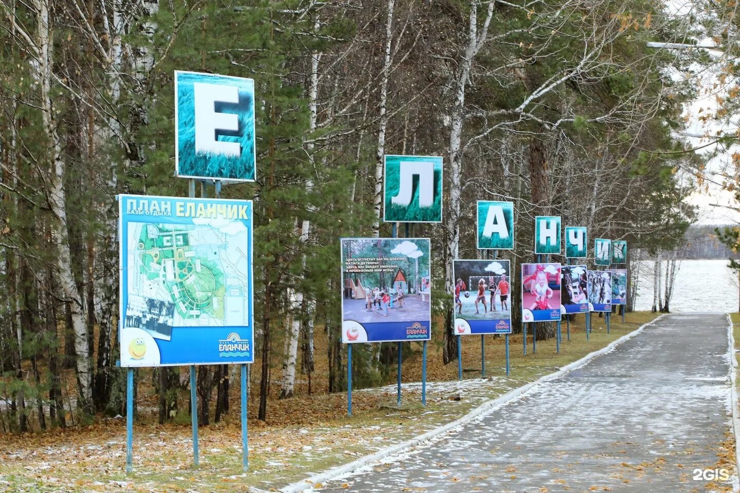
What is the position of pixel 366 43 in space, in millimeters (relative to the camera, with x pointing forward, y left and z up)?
(23703, 84, 5100)

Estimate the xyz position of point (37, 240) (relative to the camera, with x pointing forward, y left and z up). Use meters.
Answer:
(17.28, 6.09, 0.12)

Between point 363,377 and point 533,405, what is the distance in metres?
7.91

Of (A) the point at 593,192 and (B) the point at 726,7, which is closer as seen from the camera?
(B) the point at 726,7

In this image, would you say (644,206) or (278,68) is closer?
(278,68)

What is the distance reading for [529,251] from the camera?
40469mm

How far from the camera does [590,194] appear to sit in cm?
5169

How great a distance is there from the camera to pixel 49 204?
16.0 meters

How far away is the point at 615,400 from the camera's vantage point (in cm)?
1772

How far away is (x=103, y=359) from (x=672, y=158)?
11.3m

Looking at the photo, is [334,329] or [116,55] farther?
[334,329]

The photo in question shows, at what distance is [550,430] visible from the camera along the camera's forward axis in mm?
14086

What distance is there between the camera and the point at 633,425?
1435 cm

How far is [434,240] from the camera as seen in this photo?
3259 centimetres

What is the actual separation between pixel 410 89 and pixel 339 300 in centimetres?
919

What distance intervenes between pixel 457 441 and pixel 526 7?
55.2ft

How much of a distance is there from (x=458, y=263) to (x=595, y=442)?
9325 millimetres

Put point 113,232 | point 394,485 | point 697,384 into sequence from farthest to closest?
1. point 697,384
2. point 113,232
3. point 394,485

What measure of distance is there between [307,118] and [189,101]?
4.97 meters

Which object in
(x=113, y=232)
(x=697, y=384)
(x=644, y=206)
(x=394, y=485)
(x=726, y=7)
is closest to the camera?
(x=394, y=485)

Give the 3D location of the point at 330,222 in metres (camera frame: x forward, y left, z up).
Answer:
(16.61, 0.70, 0.42)

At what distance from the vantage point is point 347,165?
1755cm

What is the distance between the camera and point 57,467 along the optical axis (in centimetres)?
1098
